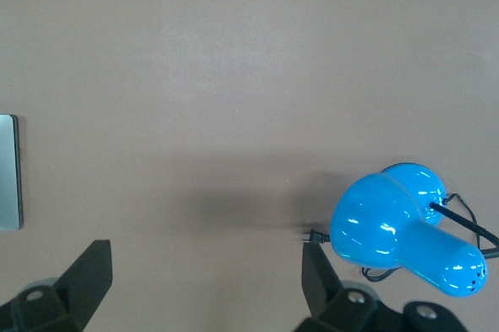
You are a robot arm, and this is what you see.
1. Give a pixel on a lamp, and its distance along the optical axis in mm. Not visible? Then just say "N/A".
column 402, row 228, 341 mm
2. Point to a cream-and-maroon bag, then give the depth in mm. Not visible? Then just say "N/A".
N/A
